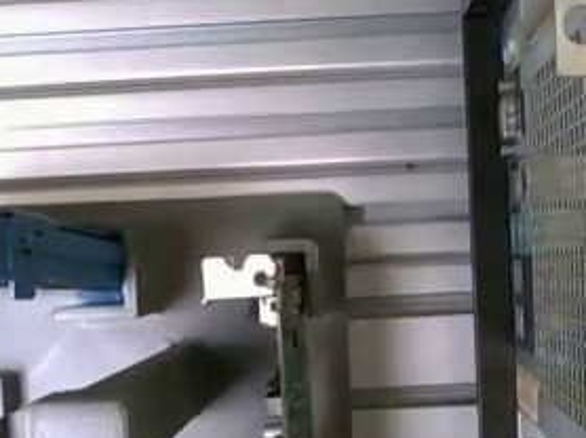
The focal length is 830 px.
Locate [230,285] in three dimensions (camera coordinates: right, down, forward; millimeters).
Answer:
(-17, 19, 232)

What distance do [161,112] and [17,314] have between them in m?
0.106

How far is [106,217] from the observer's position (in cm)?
36.2

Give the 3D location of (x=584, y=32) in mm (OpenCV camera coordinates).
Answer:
(71, -45, 201)

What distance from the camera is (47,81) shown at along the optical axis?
372 millimetres

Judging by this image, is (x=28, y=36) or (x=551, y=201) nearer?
(x=551, y=201)

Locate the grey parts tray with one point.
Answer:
(203, 424)

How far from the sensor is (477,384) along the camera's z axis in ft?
1.145

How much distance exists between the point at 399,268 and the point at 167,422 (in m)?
0.130

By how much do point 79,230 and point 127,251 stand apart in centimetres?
3.9

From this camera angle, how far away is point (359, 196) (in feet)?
1.176

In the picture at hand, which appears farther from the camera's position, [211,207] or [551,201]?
[211,207]

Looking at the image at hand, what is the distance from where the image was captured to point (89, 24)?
14.65 inches

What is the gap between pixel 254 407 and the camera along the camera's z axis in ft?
1.141

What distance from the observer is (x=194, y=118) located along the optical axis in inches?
14.42

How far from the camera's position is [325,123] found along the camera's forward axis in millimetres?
361

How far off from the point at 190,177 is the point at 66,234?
0.102 metres
